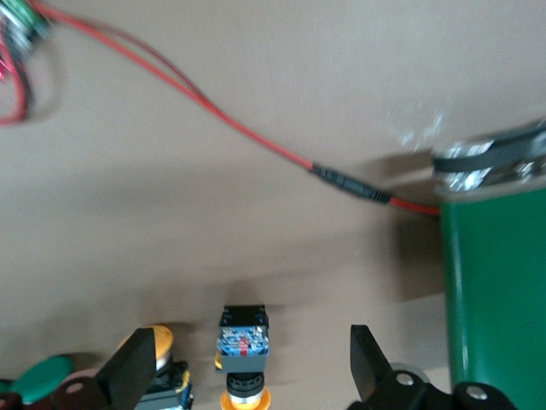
(1) on the wrist cam picture how far up or down is the green button at (40, 380) from where the fingers aim
a) down by 69 mm
b) up by 69 mm
Solution: a)
(2) If we only count the gripper's forward direction, how far is the green button at (40, 380) from the fingertips?
a) 69 mm
b) 44 mm
c) 108 mm
Solution: a)
(3) How much do the fingers need to go left or right to get in line with the green button at (40, 380)?
a) left by 161 mm
b) right by 161 mm
Solution: a)
